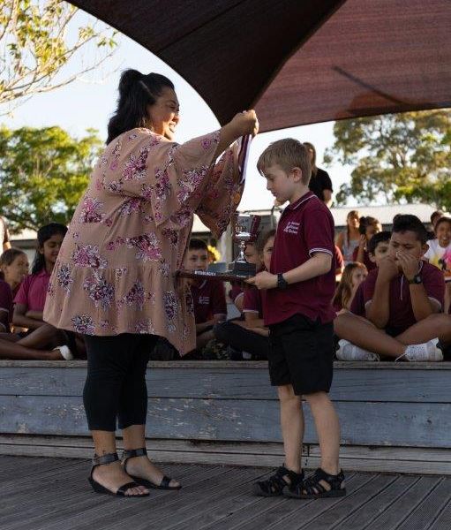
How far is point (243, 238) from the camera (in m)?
3.840
